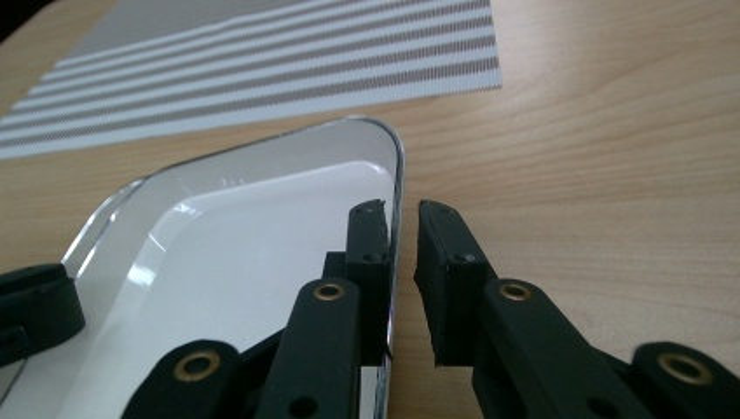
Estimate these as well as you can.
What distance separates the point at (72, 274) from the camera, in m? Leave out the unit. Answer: 0.168
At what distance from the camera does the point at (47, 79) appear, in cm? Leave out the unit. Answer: 39.3
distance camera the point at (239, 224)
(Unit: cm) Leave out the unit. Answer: 18.4
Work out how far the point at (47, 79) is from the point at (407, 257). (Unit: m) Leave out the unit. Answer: 0.451
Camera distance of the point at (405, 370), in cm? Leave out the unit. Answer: 13.2
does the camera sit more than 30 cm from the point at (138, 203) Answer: no
